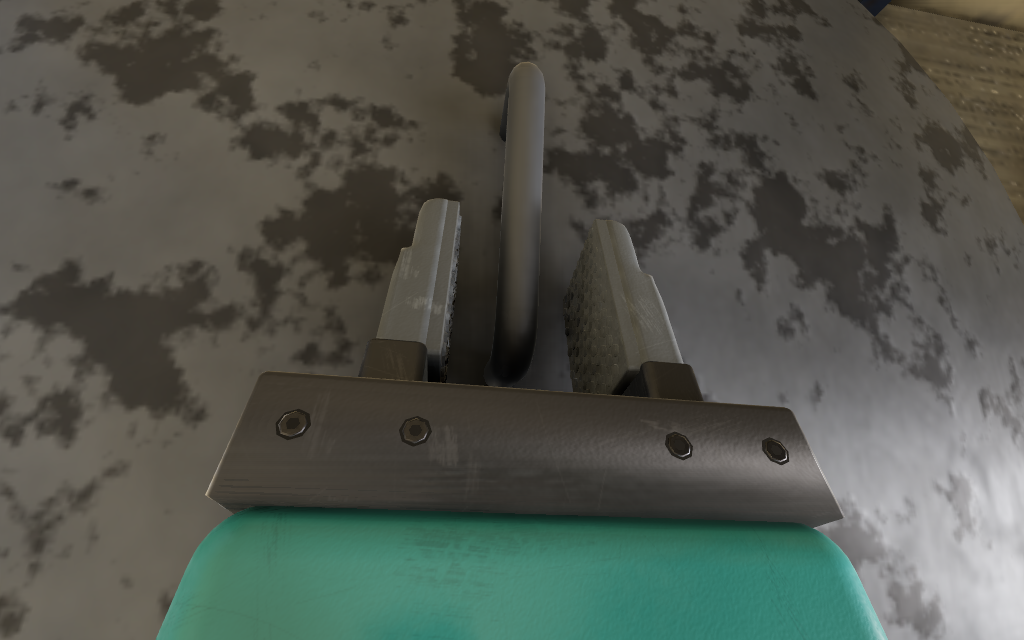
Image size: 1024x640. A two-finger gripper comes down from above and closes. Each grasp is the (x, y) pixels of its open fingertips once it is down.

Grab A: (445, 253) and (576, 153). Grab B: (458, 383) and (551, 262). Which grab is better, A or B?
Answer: A

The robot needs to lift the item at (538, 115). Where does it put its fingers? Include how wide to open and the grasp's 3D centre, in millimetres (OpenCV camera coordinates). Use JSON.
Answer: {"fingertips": [[463, 236], [559, 245]], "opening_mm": 34, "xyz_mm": [0, -28, 144]}

